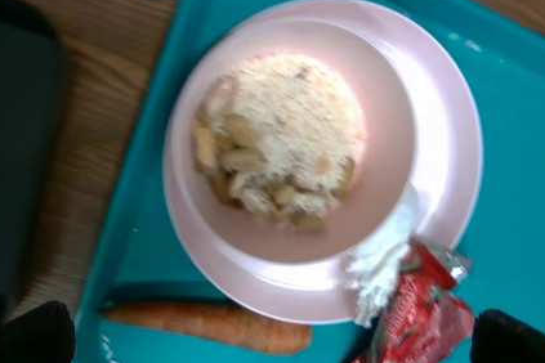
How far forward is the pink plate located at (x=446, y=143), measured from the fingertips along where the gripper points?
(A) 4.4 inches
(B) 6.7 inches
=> B
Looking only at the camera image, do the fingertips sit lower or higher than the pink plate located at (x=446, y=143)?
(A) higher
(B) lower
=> B
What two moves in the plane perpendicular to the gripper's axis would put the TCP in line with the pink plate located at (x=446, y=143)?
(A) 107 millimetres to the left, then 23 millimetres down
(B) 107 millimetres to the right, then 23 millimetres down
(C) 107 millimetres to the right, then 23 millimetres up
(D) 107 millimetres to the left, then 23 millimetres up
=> B
